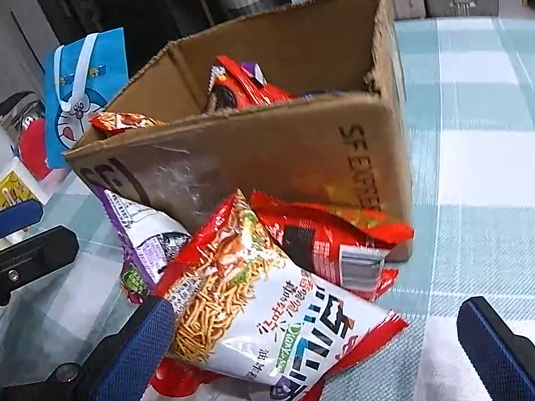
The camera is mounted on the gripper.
| the noodle packet at x=258, y=318 distance from the barcode at x=360, y=265 | 5 cm |
| the barcode at x=360, y=265 est. width | 2 cm |
| the box at x=320, y=148 depth value | 14 cm |
